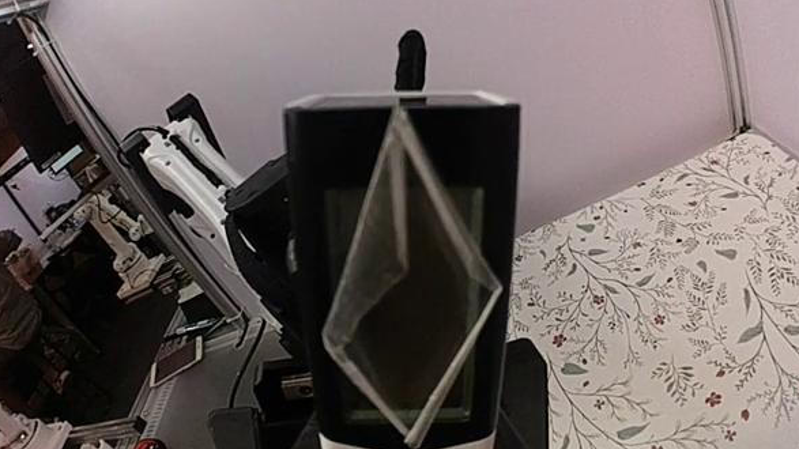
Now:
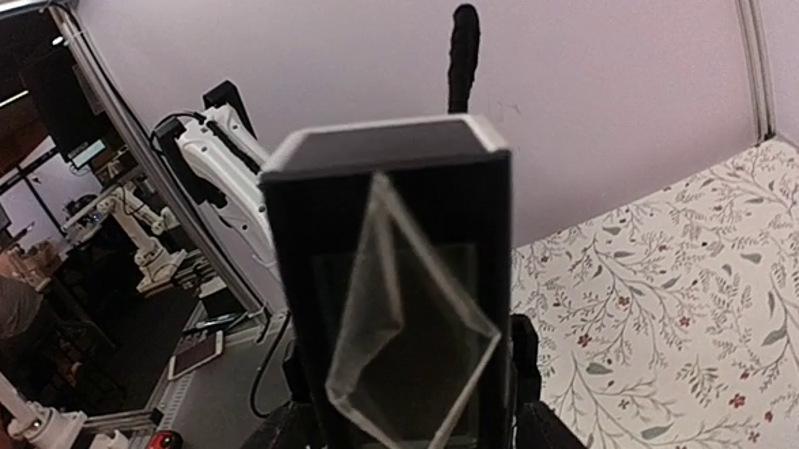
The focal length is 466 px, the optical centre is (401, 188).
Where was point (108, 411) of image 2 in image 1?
[93, 420]
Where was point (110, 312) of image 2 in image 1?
[93, 317]
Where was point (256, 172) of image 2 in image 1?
[217, 185]
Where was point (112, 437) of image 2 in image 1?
[97, 446]
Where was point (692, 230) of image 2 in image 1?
[666, 226]
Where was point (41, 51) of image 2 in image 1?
[11, 61]
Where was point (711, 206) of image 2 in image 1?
[685, 201]
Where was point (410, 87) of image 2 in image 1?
[379, 89]
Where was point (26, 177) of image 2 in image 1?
[5, 184]
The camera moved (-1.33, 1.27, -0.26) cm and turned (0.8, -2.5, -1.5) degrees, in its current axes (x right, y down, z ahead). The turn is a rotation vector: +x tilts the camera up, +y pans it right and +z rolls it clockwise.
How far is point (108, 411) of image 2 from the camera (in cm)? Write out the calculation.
Same point in image 1: (93, 420)
Lens distortion: too large to triangulate
Depth ≈ 221.9 cm
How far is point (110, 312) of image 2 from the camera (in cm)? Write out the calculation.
Same point in image 1: (93, 317)
Lens distortion: too large to triangulate
Depth ≈ 326.0 cm
